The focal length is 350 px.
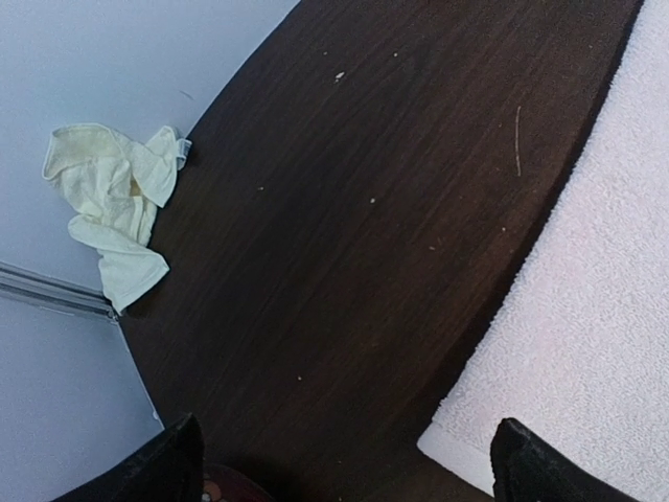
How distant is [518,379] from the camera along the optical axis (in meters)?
0.164

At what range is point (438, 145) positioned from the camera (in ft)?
0.743

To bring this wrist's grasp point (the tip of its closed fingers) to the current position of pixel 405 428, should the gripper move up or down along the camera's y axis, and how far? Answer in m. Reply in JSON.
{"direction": "down", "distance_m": 0.043}

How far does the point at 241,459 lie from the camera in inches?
9.08

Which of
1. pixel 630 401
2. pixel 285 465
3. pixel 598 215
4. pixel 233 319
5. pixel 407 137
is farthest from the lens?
pixel 233 319

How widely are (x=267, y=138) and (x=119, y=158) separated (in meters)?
0.182

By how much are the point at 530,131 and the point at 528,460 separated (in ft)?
0.656

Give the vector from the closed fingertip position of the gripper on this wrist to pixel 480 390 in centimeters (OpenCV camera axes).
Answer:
(7.2, 1.6, 7.9)

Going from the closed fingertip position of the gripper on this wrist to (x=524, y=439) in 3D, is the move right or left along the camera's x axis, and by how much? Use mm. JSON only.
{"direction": "right", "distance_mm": 46}

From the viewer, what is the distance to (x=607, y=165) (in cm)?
16.5

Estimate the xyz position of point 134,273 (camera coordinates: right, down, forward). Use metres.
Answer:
(-0.225, 0.012, 0.333)

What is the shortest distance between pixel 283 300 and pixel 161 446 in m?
0.180

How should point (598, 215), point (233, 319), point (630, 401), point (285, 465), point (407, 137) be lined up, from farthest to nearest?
point (233, 319)
point (407, 137)
point (285, 465)
point (598, 215)
point (630, 401)

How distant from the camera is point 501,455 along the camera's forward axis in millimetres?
86

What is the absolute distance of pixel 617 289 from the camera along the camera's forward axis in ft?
0.491

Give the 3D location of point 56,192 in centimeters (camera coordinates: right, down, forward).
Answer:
(-34.2, -8.2, 31.9)

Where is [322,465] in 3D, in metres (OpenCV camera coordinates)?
(-0.014, 0.132, 0.202)

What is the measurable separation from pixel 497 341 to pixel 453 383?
3.3 cm

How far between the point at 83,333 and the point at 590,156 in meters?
0.553

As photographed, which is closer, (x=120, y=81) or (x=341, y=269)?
(x=341, y=269)

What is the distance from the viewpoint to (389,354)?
204 millimetres

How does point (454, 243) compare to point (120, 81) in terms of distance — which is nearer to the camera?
point (454, 243)

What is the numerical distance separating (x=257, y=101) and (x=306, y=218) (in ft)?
0.565

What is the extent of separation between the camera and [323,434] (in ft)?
0.681

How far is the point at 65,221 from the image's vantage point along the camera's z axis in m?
0.344

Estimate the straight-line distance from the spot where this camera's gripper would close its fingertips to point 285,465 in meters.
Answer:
0.155
